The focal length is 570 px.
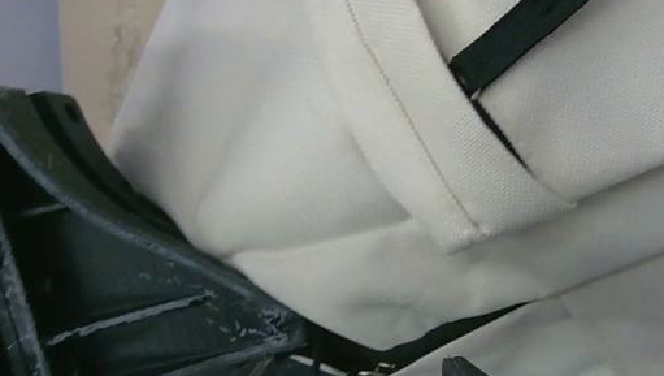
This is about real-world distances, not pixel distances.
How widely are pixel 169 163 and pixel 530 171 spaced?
0.433 feet

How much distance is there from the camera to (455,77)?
13.0 cm

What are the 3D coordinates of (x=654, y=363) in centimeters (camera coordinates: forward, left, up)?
(15.6, -9.5, -5.1)

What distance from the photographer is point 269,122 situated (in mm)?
176

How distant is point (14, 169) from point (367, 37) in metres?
0.12

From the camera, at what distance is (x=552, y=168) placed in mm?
127

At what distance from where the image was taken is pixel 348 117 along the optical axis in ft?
0.48

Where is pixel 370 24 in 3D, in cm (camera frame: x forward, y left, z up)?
(14.1, -1.0, 4.0)

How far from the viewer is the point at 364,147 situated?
0.477 ft

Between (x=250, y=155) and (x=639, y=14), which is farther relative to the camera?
(x=250, y=155)

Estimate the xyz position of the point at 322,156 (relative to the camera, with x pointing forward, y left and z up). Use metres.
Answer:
(0.160, 0.002, 0.009)

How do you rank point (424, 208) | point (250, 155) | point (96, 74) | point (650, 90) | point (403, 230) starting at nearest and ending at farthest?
1. point (650, 90)
2. point (424, 208)
3. point (403, 230)
4. point (250, 155)
5. point (96, 74)

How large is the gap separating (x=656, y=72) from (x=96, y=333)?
0.577 ft

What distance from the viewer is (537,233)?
146 mm

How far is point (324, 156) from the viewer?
160 mm

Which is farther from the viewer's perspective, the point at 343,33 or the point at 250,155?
the point at 250,155

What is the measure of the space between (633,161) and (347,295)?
0.293ft

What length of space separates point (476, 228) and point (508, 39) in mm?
43

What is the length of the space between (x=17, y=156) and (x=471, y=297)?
13.8 cm

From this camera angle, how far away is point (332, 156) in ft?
0.52

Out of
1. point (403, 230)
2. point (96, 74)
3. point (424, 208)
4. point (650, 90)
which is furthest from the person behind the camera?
point (96, 74)

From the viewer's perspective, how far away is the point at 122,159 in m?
0.23

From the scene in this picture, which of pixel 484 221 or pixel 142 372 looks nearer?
pixel 484 221
